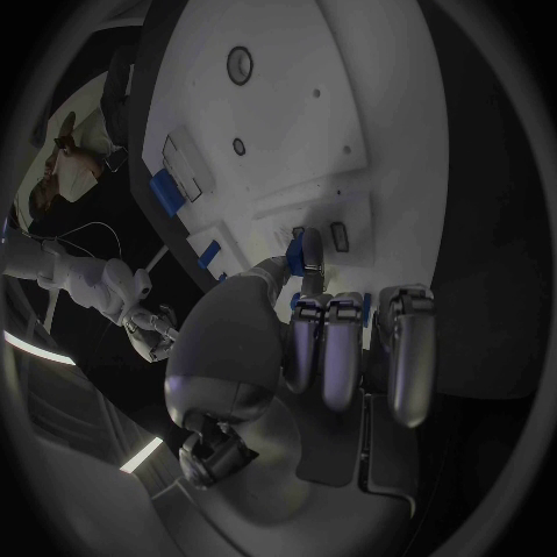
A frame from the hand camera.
**Along the viewing direction, how far away is the surface at [415, 185] in cm? Answer in JSON.**
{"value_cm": 6.8}

**Tell which is farther away: the surface at [178, 291] or the surface at [262, 165]. Answer in JSON.**
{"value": "surface at [178, 291]"}

**Need to know if the surface at [162, 145] is further from the camera than the surface at [209, 268]. Answer in JSON.**
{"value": false}

**Please compute the straight-line distance between the surface at [407, 192] and the surface at [162, 145]. (in cm) Answer in JSON.**
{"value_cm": 29.0}

**The surface at [227, 157] to the surface at [415, 185], how far in cm? Answer in JSON.**
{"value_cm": 14.7}

**What's the depth of the surface at [227, 157] in this frame in cm? Answer in JSON.**
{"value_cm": 12.3}

**Depth of the surface at [407, 192] from the viewer in cm? Answer in JSON.**
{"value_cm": 7.4}

**Determine the distance from the surface at [178, 291] to the surface at [209, 268]. (in cm) Answer in JSON.**
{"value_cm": 103.8}

